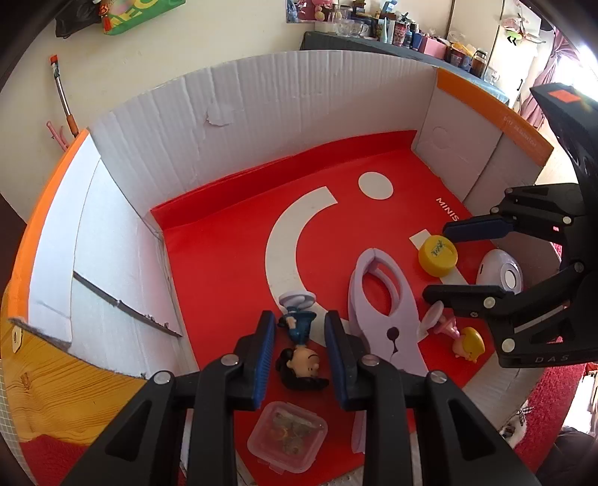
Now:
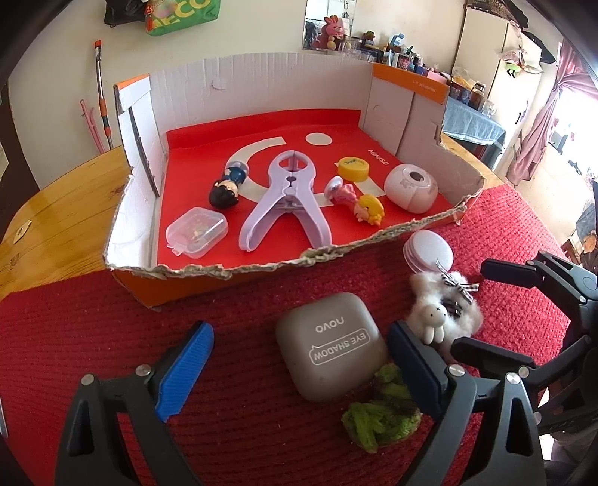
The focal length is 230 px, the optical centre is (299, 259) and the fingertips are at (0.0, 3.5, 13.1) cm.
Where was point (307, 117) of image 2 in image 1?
[354, 149]
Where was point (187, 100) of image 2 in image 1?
[168, 152]
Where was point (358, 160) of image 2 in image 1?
[445, 243]
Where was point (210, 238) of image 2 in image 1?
[315, 452]
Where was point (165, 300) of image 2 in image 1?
out of view
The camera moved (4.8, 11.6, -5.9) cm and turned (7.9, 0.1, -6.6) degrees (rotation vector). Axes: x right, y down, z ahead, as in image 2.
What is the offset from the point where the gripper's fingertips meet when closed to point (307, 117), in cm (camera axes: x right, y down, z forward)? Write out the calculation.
Same point in image 1: (354, 149)
Lens distortion: too large to triangulate
Estimated depth ≈ 25.5 cm
Right of the camera ≈ 1.0 cm
Down from the camera ≈ -18.3 cm
Offset = (right, down, depth) − fingertips = (1.0, -18.3, 25.5) − (0.0, 3.5, 13.1) = (1.0, -21.8, 12.4) cm
Between the fingers? no
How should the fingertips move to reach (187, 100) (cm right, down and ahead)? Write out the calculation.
Same point in image 1: (168, 152)
Lens distortion: too large to triangulate
Estimated depth ≈ 18.4 cm
Right of the camera ≈ -12.3 cm
Down from the camera ≈ -17.5 cm
Offset = (right, down, depth) − fingertips = (-12.3, -17.5, 18.4) − (0.0, 3.5, 13.1) = (-12.3, -21.0, 5.3) cm
Between the fingers? no
